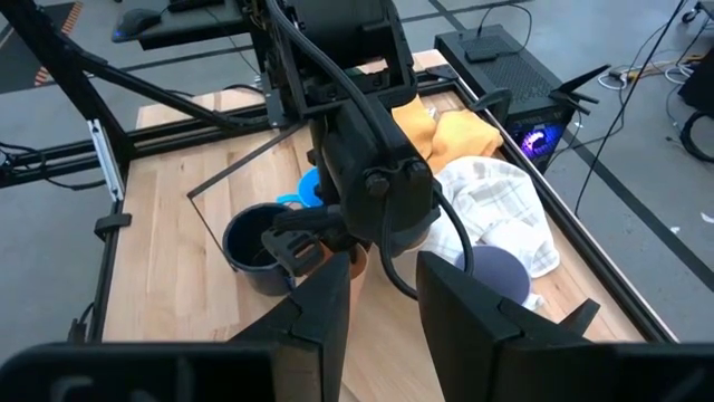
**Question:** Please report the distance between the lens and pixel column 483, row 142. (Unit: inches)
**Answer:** 26 inches

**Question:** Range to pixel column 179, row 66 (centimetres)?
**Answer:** 254 centimetres

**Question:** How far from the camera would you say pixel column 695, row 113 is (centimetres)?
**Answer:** 187 centimetres

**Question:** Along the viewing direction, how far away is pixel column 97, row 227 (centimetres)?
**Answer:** 64 centimetres

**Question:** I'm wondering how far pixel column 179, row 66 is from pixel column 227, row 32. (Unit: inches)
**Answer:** 70 inches

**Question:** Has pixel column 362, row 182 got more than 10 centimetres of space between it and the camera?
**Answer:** yes

